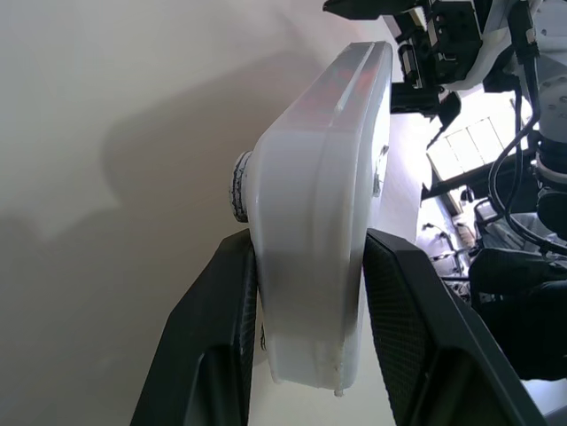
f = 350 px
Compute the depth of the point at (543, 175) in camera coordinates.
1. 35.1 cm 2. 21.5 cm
1
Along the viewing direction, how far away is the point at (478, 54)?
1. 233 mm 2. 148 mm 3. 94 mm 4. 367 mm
1
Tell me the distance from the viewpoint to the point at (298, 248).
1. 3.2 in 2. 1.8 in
1
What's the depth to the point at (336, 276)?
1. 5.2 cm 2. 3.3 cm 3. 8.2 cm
3
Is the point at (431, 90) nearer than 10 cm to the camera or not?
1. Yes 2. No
2
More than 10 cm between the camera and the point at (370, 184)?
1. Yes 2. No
2
